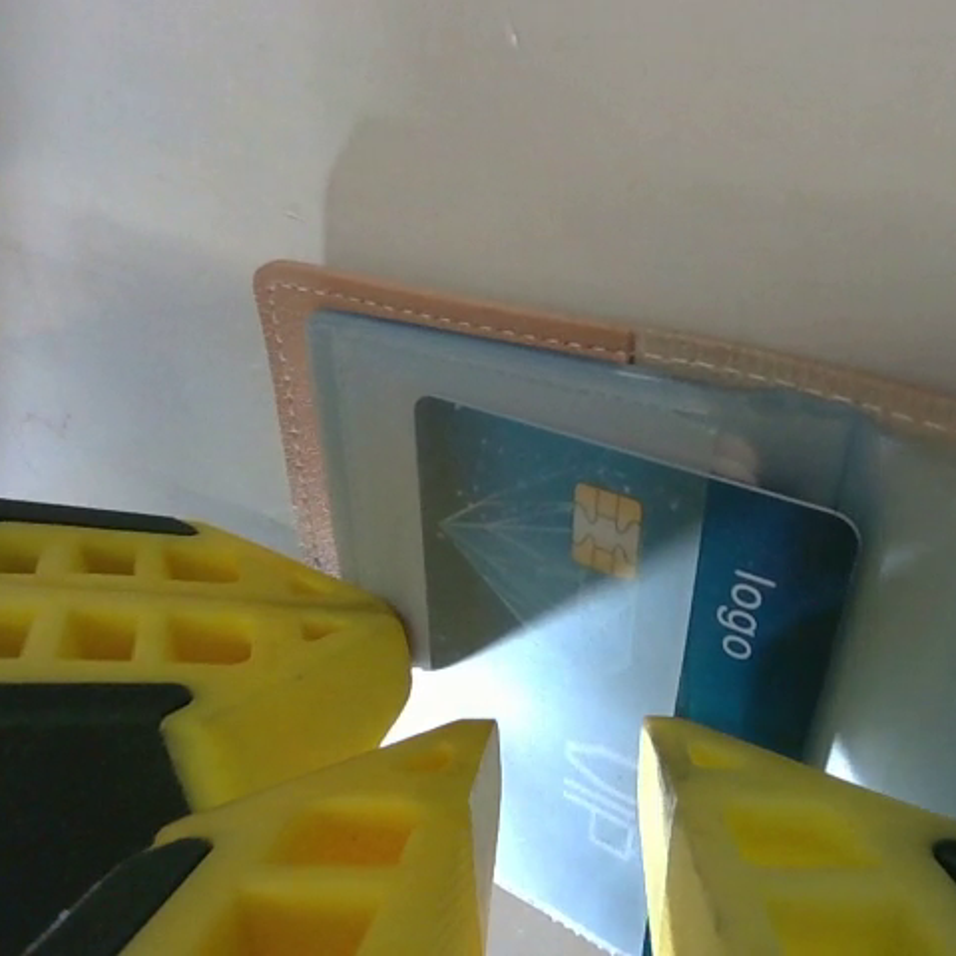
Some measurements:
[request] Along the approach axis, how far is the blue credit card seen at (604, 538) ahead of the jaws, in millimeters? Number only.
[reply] 8
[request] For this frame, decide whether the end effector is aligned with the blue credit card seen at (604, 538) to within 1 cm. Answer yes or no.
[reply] no
